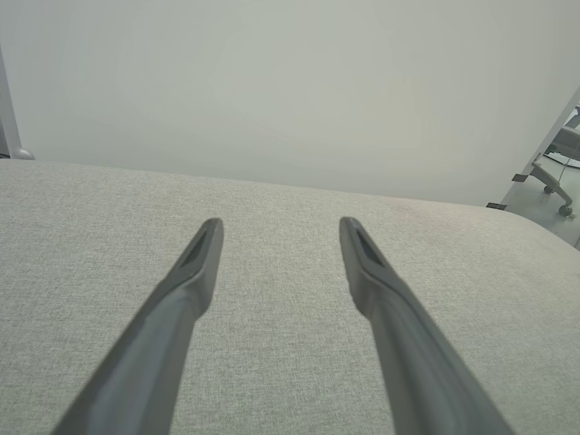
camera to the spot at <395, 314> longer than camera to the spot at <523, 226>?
Nope.
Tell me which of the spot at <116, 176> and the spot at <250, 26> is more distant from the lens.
The spot at <250, 26>.
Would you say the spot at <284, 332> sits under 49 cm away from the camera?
Yep.
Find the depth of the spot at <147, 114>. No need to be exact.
57 cm.
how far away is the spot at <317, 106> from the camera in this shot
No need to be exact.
61 cm.
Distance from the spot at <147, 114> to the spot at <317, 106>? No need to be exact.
35 cm.
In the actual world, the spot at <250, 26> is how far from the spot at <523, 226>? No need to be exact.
63 cm.
